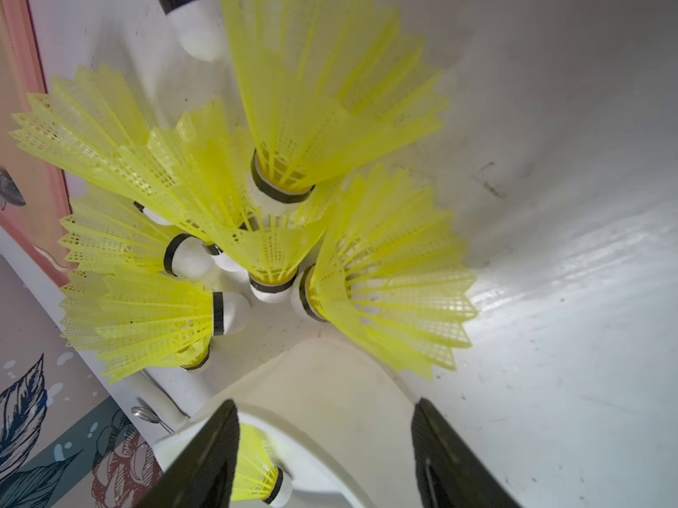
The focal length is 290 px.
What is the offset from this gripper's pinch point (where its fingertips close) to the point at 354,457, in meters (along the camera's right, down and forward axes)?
(0.012, 0.023, 0.015)

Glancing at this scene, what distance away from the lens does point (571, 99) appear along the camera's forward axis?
0.282 feet

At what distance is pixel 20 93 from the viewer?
20.8cm

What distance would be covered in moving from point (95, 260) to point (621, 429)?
269mm

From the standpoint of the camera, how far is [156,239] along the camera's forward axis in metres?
0.171

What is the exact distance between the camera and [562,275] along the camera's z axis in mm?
105

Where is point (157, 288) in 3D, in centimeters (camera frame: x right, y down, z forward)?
(-11.0, 1.9, 16.4)

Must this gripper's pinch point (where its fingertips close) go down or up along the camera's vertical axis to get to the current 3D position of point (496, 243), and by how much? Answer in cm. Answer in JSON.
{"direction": "up", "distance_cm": 5.4}

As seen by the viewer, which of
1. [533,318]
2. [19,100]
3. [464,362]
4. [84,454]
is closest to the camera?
[533,318]

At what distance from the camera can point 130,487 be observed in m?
0.542

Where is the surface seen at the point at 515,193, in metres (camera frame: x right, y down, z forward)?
(0.059, -0.019, 0.101)

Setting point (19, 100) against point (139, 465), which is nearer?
point (19, 100)

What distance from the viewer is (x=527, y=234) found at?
0.344 ft

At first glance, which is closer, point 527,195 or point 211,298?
point 527,195

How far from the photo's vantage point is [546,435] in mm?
133

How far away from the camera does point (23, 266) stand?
44.9 cm

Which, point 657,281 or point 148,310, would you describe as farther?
point 148,310

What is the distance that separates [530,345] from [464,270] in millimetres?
38

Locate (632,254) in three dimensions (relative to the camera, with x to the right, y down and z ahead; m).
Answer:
(0.090, 0.000, 0.094)

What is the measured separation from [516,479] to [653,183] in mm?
141

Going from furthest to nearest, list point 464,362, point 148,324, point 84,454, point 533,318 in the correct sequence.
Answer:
point 84,454 > point 148,324 > point 464,362 > point 533,318

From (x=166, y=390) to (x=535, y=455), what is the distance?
38.3 centimetres

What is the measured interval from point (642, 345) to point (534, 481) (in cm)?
8.7

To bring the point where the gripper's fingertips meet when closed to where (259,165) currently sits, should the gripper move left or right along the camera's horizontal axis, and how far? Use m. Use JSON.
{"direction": "left", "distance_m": 0.023}

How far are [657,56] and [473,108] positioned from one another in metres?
0.040

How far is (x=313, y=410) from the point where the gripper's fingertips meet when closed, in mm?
27

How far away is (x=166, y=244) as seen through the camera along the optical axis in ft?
0.568
